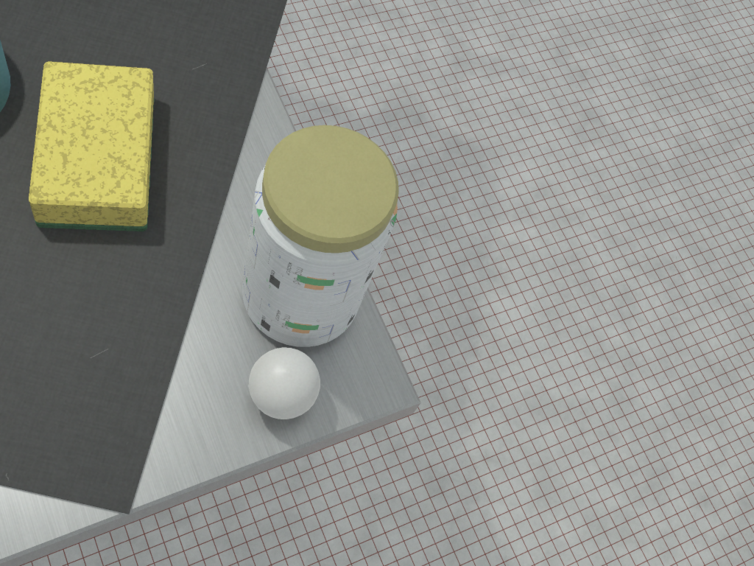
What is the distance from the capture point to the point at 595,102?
5.889 feet

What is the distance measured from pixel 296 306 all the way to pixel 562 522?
102.3 cm

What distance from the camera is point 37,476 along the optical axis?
52.6cm

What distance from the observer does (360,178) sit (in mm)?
479

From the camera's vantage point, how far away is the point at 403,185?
64.28 inches

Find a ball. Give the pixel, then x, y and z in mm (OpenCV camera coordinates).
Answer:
(284, 383), at (-53, 58, 534)

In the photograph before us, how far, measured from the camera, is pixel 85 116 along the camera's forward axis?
1.936 ft

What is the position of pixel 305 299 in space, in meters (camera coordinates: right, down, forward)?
(-0.040, 0.009, 0.519)

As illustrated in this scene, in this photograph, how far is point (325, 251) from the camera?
18.55 inches

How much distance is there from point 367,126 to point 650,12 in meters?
0.696

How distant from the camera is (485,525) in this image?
55.31 inches

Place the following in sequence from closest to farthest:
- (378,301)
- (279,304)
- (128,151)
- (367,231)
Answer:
1. (367,231)
2. (279,304)
3. (128,151)
4. (378,301)

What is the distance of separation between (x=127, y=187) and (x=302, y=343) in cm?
14.5

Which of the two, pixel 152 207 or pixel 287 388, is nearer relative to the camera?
pixel 287 388

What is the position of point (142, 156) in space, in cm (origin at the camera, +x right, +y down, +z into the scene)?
(-14.9, -8.0, 58.6)

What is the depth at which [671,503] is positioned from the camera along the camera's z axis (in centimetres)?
147.6

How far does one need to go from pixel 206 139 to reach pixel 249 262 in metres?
0.140

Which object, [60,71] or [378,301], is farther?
[378,301]
